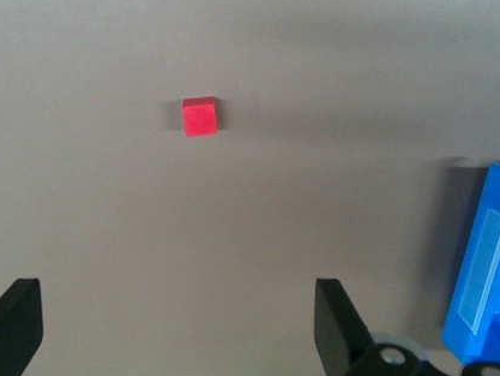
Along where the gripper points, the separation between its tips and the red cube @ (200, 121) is 348mm.
